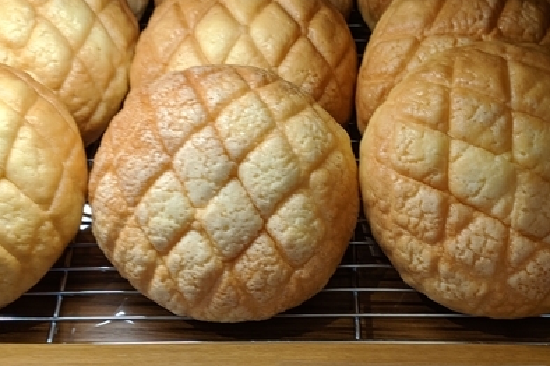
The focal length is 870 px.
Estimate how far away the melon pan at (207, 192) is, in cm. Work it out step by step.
Edge pixels: (88, 192), (358, 192)
Real span: about 11.0 cm
Span in the image = 358 - 88 = 270 px
Distance = focal length * real span / span in the image = 870 * 11.0 / 270 = 35.4 cm
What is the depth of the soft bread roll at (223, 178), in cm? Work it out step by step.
Edge pixels: (88, 194), (359, 194)
Real span: about 11.0 cm
Span in the image = 359 - 88 = 271 px
Distance = focal length * real span / span in the image = 870 * 11.0 / 271 = 35.3 cm
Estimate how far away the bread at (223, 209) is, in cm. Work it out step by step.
Edge pixels: (88, 194), (359, 194)
Real span: about 11.0 cm
Span in the image = 359 - 88 = 271 px
Distance = focal length * real span / span in the image = 870 * 11.0 / 271 = 35.3 cm
